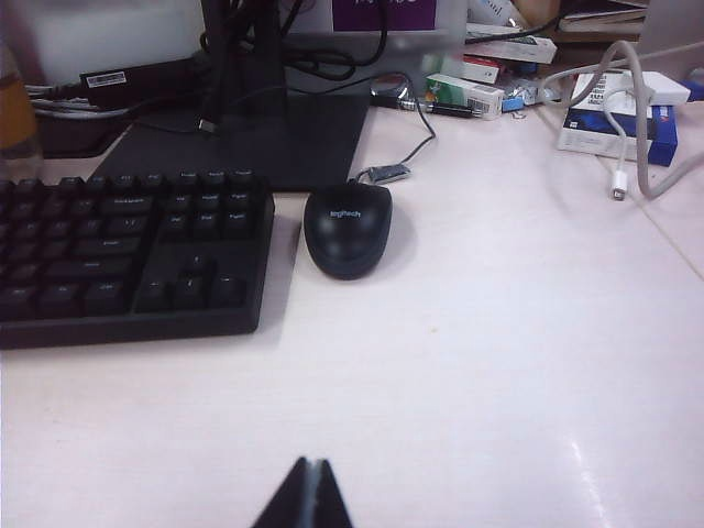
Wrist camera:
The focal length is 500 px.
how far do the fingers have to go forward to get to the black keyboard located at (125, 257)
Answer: In the gripper's forward direction, the gap from the tips to the black keyboard measures 19.8 centimeters.
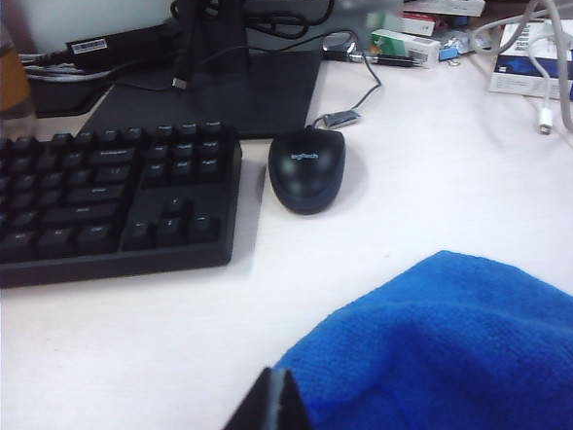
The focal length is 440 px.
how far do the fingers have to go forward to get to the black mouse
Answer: In the gripper's forward direction, the gap from the tips to the black mouse measures 23.8 centimeters.
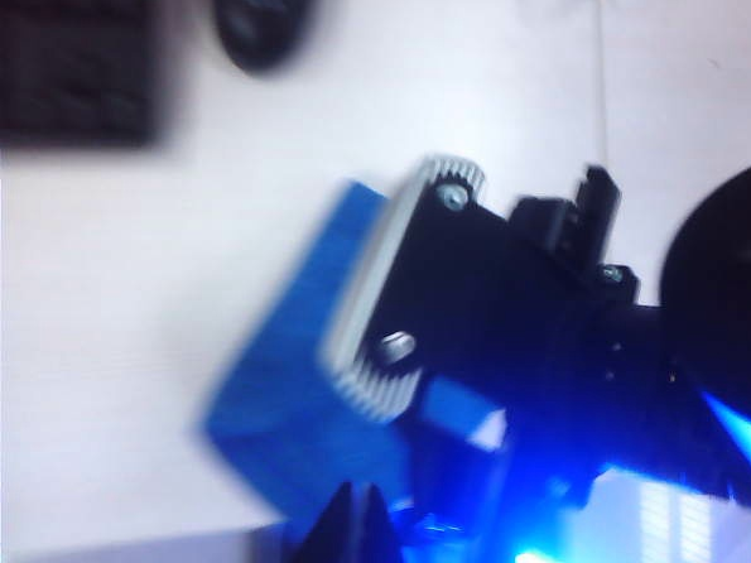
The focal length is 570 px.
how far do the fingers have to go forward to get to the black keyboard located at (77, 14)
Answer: In the gripper's forward direction, the gap from the tips to the black keyboard measures 23.7 centimeters.
